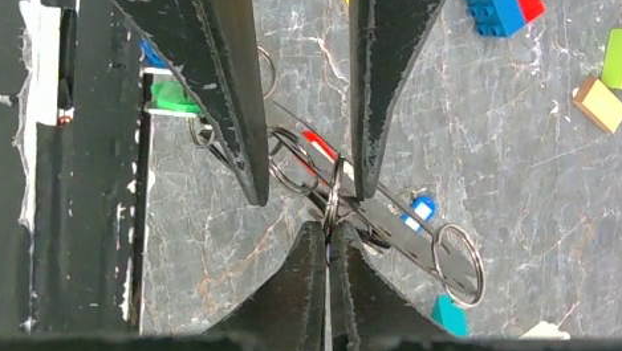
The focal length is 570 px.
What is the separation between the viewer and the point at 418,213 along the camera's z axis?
0.453m

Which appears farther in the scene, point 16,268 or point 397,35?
point 16,268

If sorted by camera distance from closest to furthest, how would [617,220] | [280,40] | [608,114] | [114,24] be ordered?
[114,24]
[280,40]
[608,114]
[617,220]

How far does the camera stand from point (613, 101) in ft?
1.589

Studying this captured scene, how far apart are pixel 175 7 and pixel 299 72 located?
29.7 centimetres

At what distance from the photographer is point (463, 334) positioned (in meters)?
0.487

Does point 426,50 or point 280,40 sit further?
point 426,50

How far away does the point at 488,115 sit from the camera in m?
0.459

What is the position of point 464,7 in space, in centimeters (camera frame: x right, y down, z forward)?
(11.7, -12.7, 42.6)

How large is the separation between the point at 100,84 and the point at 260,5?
113 mm

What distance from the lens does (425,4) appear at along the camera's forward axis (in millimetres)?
104

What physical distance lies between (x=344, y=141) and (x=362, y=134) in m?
0.287

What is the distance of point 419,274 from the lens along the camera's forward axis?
0.476 metres

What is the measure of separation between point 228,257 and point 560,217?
30.5 cm

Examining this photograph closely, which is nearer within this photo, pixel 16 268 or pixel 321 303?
pixel 321 303

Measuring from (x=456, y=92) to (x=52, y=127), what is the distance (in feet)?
0.943

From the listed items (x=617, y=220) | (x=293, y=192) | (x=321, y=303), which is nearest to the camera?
(x=321, y=303)

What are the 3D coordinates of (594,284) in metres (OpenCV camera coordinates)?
(0.280, 0.107, 0.553)

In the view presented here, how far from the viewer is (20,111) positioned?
0.342 metres

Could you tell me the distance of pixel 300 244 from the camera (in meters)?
0.126

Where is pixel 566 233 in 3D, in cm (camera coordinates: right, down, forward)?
(23.8, 5.4, 52.3)

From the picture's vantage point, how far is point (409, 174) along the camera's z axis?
0.447 metres

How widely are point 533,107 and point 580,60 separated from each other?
0.197ft
